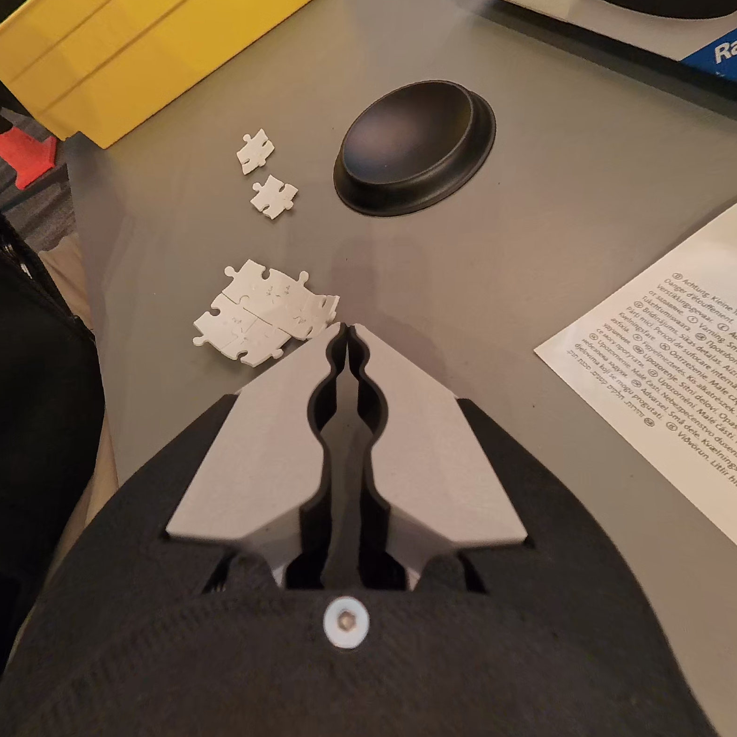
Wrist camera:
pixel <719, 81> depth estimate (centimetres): 17
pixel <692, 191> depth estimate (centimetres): 15
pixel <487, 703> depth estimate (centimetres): 4
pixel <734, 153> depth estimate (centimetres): 15
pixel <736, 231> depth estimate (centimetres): 14
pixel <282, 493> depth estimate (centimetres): 7
